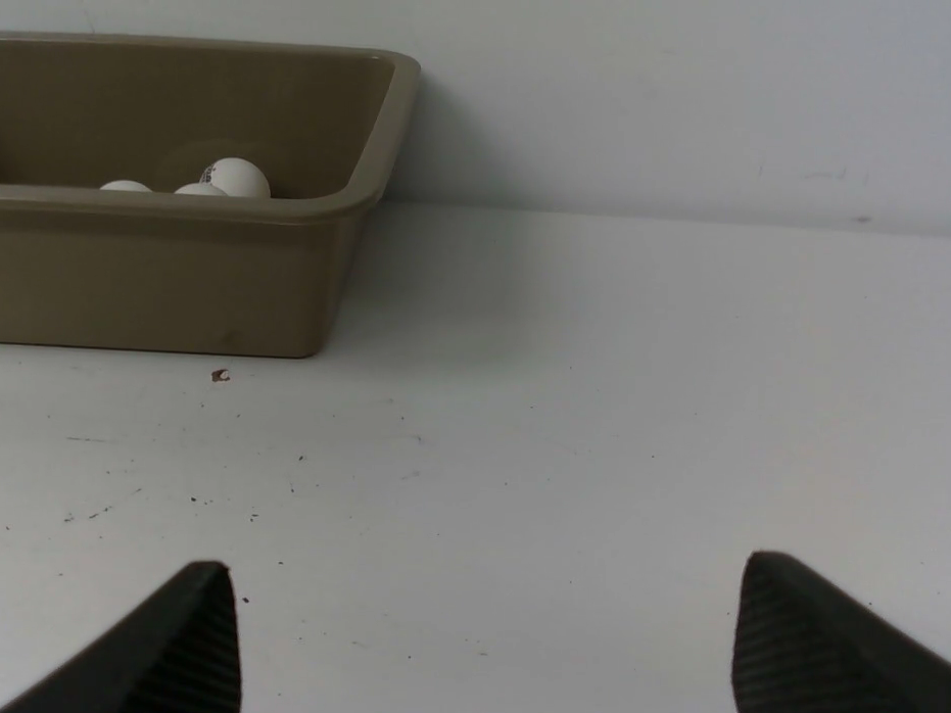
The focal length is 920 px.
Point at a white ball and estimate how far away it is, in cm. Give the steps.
Location: (232, 175)
Edges: (203, 175), (267, 178)
Size in the image = sqrt((267 - 203)**2 + (178 - 175)**2) = 64 px
True size ~ 3.6 cm
Depth = focal length * true size / size in the image = 920 * 3.6 / 64 = 51.8 cm
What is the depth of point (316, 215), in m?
0.37
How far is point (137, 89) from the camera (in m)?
0.55
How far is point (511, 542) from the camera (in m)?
0.35
